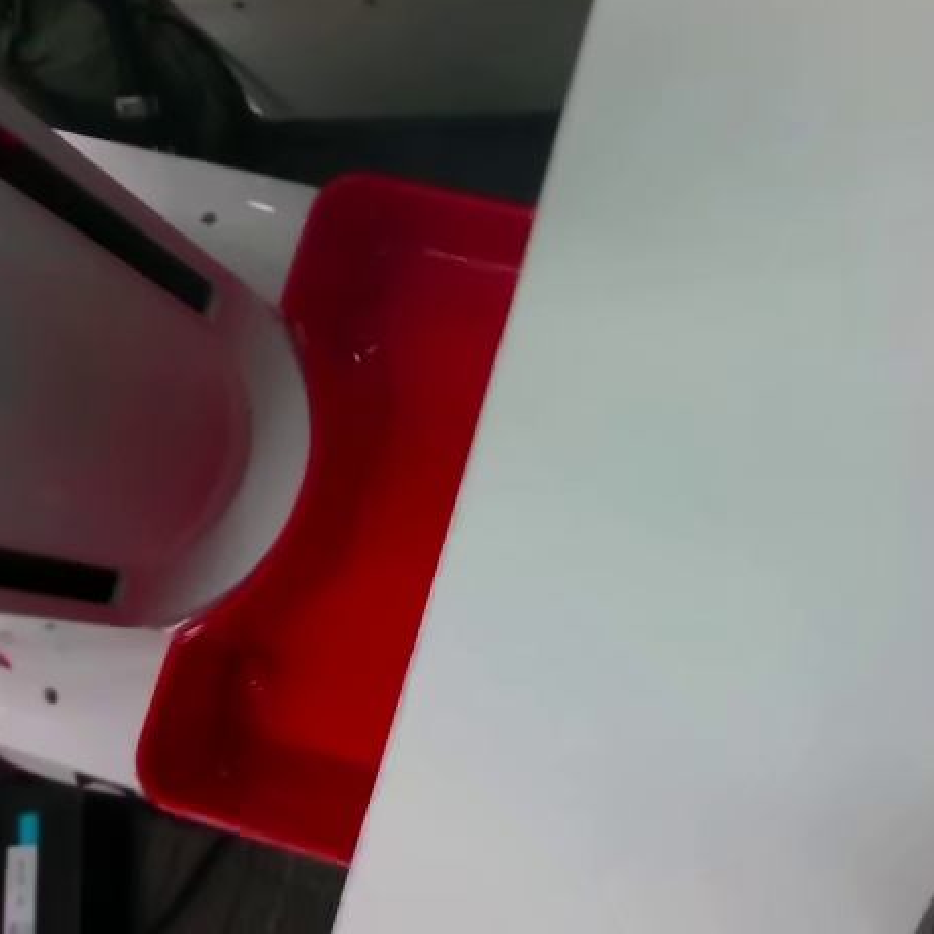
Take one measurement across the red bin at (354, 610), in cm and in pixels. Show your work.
Real size ≈ 35.9 cm
Edges: (236, 830), (425, 187)
Apparent size = √((425 − 236)² + (830 − 187)²) = 670 px
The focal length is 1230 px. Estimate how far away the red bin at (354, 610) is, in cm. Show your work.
Distance = focal length × real size / apparent size = 1230 × 35.9 / 670 = 65.9 cm
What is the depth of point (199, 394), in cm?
60.4
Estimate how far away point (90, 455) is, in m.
0.53
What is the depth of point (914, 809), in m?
0.21
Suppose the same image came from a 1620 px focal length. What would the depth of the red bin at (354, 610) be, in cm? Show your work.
Distance = focal length × real size / apparent size = 1620 × 35.9 / 670 = 86.8 cm
